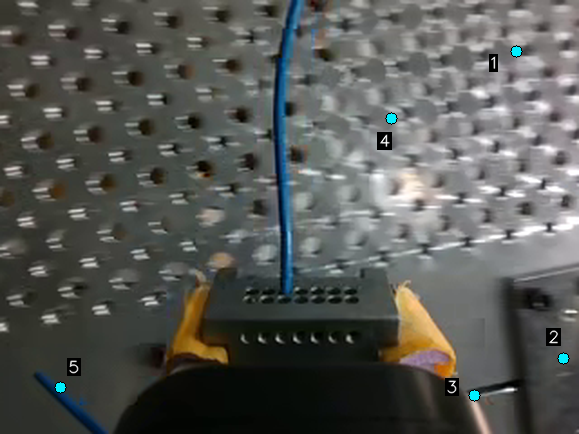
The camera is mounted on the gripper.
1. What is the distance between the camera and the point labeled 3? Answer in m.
0.25 m
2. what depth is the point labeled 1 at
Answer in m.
0.24 m
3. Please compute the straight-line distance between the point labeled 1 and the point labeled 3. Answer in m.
0.16 m
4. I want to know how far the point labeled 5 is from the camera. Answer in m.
0.22 m
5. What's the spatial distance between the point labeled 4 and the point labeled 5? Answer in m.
0.18 m
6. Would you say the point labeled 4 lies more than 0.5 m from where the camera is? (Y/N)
N
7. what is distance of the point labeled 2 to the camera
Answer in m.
0.25 m
